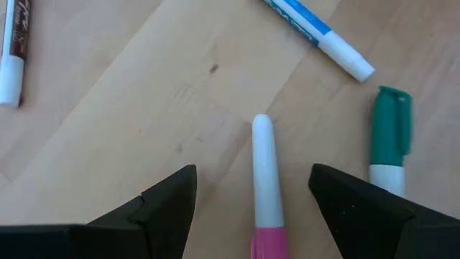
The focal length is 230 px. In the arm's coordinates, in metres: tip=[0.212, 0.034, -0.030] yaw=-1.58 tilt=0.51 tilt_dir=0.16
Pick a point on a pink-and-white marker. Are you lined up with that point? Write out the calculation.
Pink-and-white marker: at (265, 179)
Spot straight below the gripper: (253, 172)
Offset right in the image ~ 0.005 m
Offset up in the image ~ -0.002 m
Image right, in the arm's axes = (cos(yaw), sin(yaw)) = (cos(-1.58), sin(-1.58)) = (-0.009, -1.000)
Image up, in the arm's axes = (-sin(yaw), cos(yaw)) = (1.000, -0.009)
Move = offset right * image right + offset up * image up = 0.005 * (-0.009, -1.000) + (-0.002) * (1.000, -0.009) = (-0.002, -0.005) m
Target = tip + move = (0.212, 0.034) + (-0.002, -0.005) = (0.210, 0.029) m
Distance to move = sqrt((-0.002)**2 + (-0.005)**2) = 0.005 m
Lined up (within 0.02 m)? 0.005 < 0.02, so yes
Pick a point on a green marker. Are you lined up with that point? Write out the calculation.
Green marker: at (389, 140)
Spot straight below the gripper: (253, 172)
Offset right in the image ~ 0.050 m
Offset up in the image ~ 0.011 m
Image right, in the arm's axes = (cos(yaw), sin(yaw)) = (cos(-1.58), sin(-1.58)) = (-0.009, -1.000)
Image up, in the arm's axes = (-sin(yaw), cos(yaw)) = (1.000, -0.009)
Move = offset right * image right + offset up * image up = 0.050 * (-0.009, -1.000) + 0.011 * (1.000, -0.009) = (0.011, -0.050) m
Target = tip + move = (0.212, 0.034) + (0.011, -0.050) = (0.223, -0.016) m
Distance to move = sqrt(0.011**2 + (-0.050)**2) = 0.051 m
Lined up (within 0.02 m)? 0.051 >= 0.02, so no
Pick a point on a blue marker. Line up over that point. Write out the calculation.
Blue marker: at (315, 32)
Spot straight below the gripper: (253, 172)
Offset right in the image ~ 0.026 m
Offset up in the image ~ 0.056 m
Image right, in the arm's axes = (cos(yaw), sin(yaw)) = (cos(-1.58), sin(-1.58)) = (-0.009, -1.000)
Image up, in the arm's axes = (-sin(yaw), cos(yaw)) = (1.000, -0.009)
Move = offset right * image right + offset up * image up = 0.026 * (-0.009, -1.000) + 0.056 * (1.000, -0.009) = (0.056, -0.027) m
Target = tip + move = (0.212, 0.034) + (0.056, -0.027) = (0.268, 0.007) m
Distance to move = sqrt(0.056**2 + (-0.027)**2) = 0.062 m
Lined up to begin with (within 0.02 m)? 0.062 >= 0.02, so no
